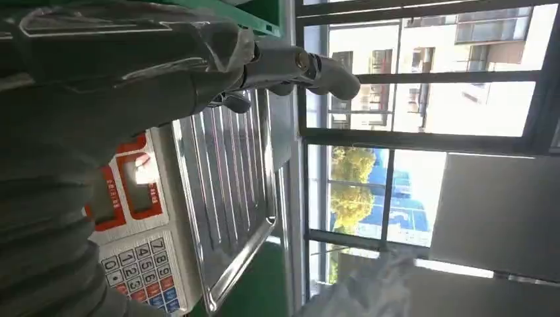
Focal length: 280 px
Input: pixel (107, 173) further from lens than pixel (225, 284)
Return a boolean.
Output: False
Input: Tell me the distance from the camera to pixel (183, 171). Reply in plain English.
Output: The photo places pixel (183, 171) at a depth of 11.6 inches.
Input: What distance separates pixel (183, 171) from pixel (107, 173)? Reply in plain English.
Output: The segment joining pixel (183, 171) and pixel (107, 173) has a length of 2.8 inches.
